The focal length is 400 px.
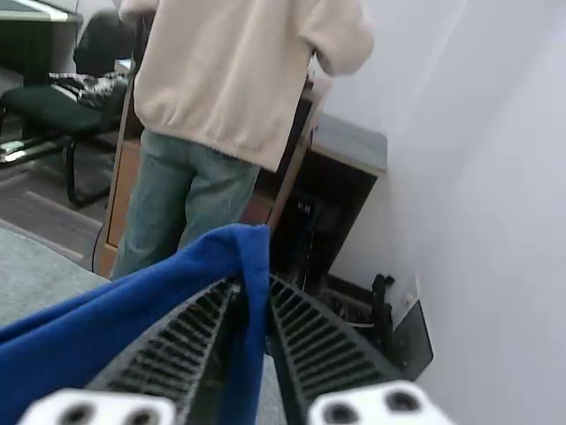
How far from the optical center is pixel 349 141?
1493mm

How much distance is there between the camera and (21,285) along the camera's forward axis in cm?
49.7

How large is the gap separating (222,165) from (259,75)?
199mm

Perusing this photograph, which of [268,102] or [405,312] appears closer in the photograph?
[268,102]

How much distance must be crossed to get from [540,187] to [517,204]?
0.248 feet

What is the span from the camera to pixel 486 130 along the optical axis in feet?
4.040

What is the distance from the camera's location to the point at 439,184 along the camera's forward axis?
4.693ft

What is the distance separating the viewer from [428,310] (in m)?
1.279

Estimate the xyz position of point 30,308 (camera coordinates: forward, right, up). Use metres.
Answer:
(0.474, -0.291, -0.119)

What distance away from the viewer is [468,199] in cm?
122.4

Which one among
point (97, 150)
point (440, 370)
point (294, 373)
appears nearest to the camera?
point (294, 373)

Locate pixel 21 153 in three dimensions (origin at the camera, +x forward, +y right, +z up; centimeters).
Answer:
(191.9, -122.2, 25.6)

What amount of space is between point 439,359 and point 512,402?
1.080 feet

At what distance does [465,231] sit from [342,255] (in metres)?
0.675

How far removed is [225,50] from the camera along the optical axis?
768 millimetres

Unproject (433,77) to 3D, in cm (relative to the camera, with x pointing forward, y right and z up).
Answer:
(146.8, 56.6, 47.2)

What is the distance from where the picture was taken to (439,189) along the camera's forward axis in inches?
56.26

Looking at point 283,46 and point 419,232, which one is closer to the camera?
point 283,46

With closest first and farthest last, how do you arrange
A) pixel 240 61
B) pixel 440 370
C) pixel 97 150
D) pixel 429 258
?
1. pixel 240 61
2. pixel 440 370
3. pixel 429 258
4. pixel 97 150

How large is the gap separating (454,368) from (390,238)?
699mm

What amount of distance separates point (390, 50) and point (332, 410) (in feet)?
5.175

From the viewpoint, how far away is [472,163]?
49.76 inches

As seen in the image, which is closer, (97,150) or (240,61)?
(240,61)
